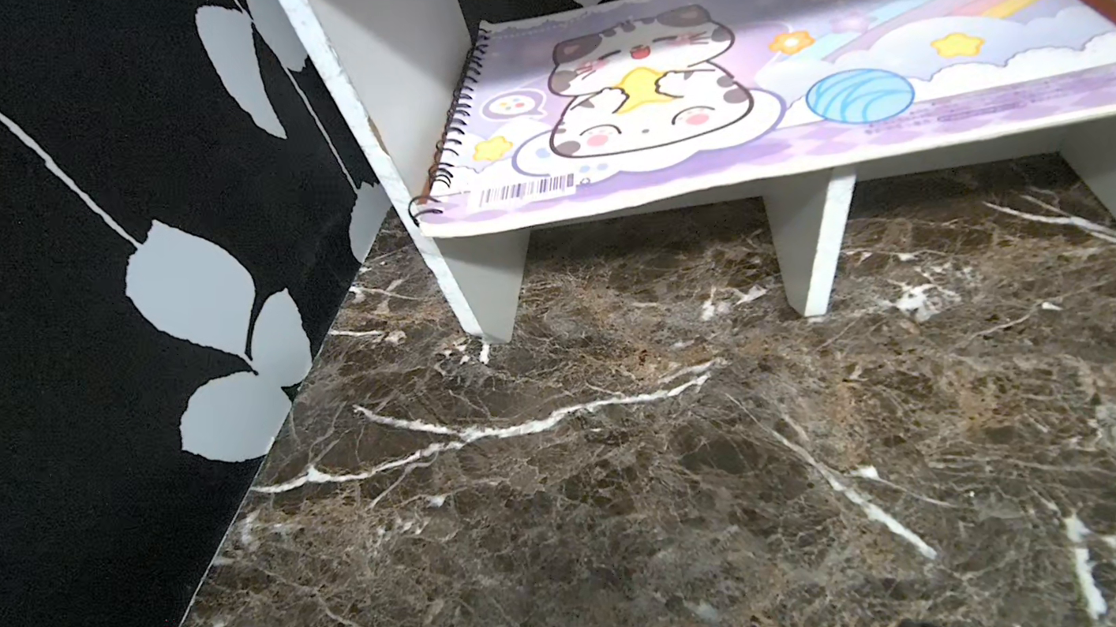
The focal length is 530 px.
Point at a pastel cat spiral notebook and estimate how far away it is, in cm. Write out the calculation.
Position in the image: (904, 42)
Edge pixels: (446, 131), (1086, 6)
Apparent size = sqrt((1086 - 446)^2 + (131 - 6)^2) = 652 px
True size: about 27.7 cm
Depth = focal length * true size / apparent size = 530 * 27.7 / 652 = 22.5 cm
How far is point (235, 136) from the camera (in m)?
0.395
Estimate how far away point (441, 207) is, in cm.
22.6
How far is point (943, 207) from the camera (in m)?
0.343
